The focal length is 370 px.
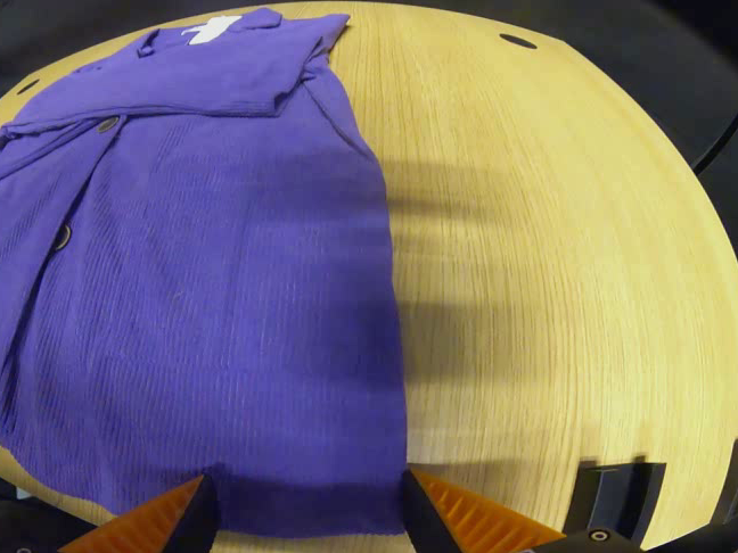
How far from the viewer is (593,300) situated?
16.9 cm

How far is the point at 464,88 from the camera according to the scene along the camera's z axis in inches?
10.28

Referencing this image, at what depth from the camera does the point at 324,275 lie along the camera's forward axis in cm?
15.9

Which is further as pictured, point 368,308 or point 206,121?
point 206,121

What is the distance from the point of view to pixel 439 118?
0.23 m

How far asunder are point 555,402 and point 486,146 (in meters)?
0.17

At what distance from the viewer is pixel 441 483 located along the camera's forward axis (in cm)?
11.7

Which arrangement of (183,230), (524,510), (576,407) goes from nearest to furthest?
(524,510) → (576,407) → (183,230)

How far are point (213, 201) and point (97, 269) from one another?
0.07 metres

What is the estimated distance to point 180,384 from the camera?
13.0 centimetres

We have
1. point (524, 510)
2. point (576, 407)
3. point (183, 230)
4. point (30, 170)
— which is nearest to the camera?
point (524, 510)

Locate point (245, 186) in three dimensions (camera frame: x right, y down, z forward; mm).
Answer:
(-62, -56, 183)

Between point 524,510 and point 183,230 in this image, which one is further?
point 183,230

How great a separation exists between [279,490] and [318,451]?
0.03 metres

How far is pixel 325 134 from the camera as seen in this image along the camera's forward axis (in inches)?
8.09

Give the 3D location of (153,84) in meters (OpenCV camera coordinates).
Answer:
(-0.163, -0.196, 0.231)

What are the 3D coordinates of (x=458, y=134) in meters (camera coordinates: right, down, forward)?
(0.062, -0.107, 0.222)

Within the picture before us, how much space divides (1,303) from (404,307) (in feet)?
0.75

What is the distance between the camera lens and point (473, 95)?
25.6 cm

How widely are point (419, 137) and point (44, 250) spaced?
237mm

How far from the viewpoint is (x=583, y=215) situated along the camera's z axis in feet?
0.65

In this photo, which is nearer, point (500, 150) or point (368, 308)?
point (368, 308)

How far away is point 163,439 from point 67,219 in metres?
0.17
